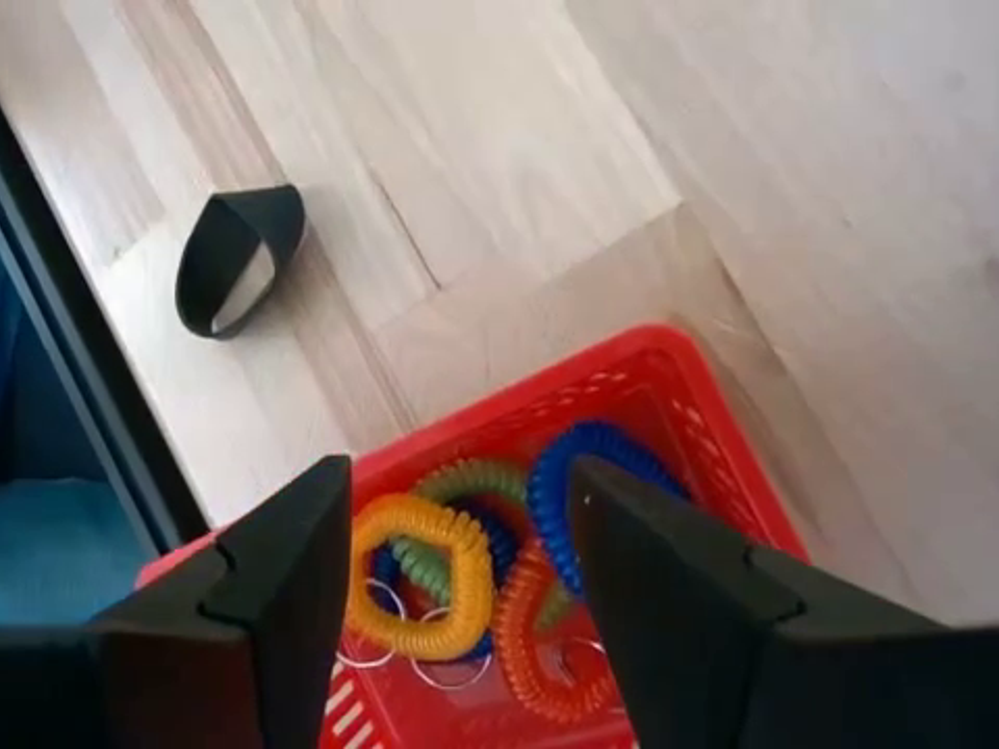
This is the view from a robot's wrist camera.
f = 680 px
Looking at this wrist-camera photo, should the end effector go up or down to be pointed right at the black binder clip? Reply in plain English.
For the fingers to point right at the black binder clip, the wrist-cam view says move up.
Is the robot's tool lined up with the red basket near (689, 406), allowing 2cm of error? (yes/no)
no
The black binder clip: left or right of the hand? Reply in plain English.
The lateral correction needed for the black binder clip is to the left.
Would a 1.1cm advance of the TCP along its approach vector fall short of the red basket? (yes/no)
yes
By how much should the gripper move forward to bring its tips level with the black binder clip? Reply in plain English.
Depth-wise, along the approach, the black binder clip lies in front of the fingers by 12.3cm.
